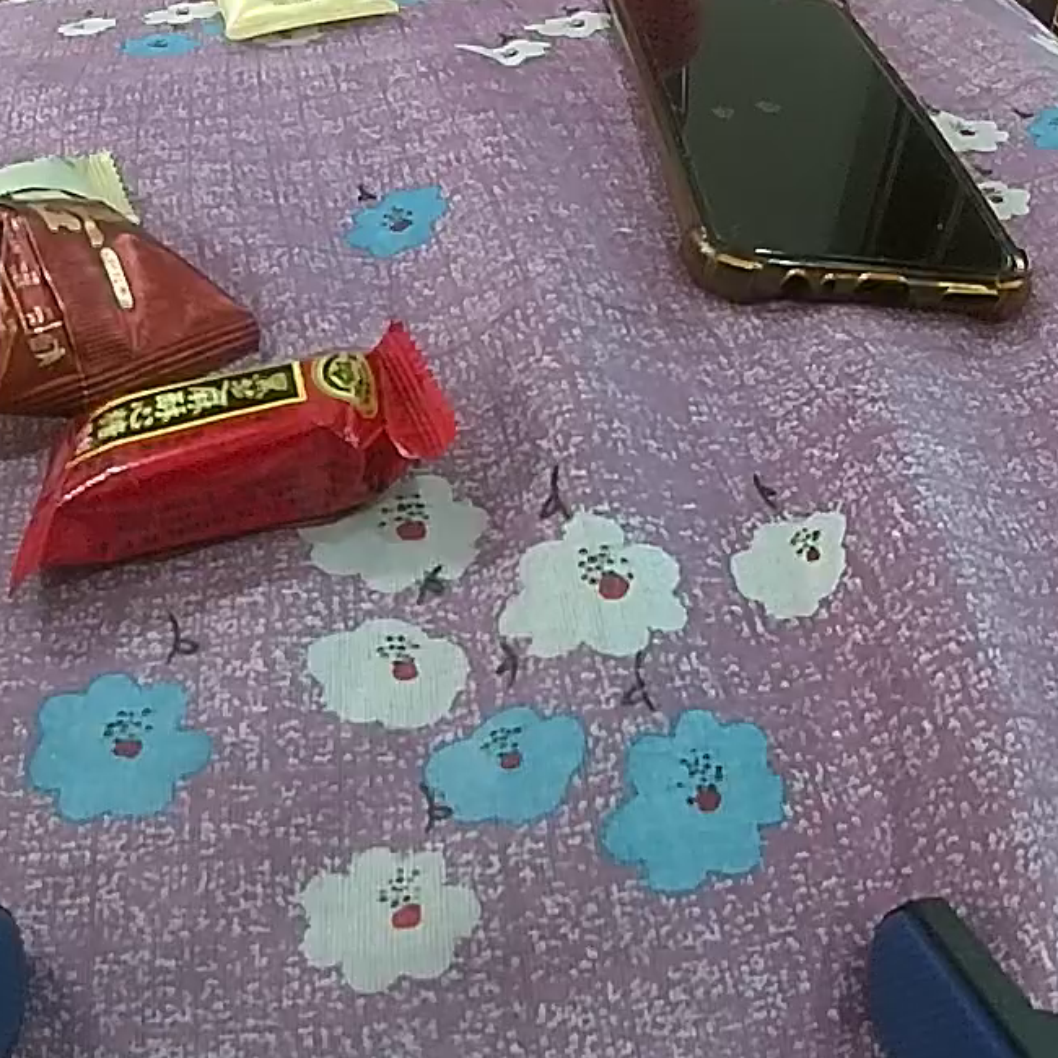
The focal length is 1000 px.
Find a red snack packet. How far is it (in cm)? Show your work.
Location: (295, 441)
Edges: (35, 510), (443, 397)
Size in pixels = sqrt((443 - 35)**2 + (510 - 397)**2) = 423 px
Physical size ~ 6.2 cm
Distance = focal length * physical size / size in pixels = 1000 * 6.2 / 423 = 14.7 cm
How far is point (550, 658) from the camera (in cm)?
13.2
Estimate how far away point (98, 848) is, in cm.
11.7
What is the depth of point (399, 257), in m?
0.191
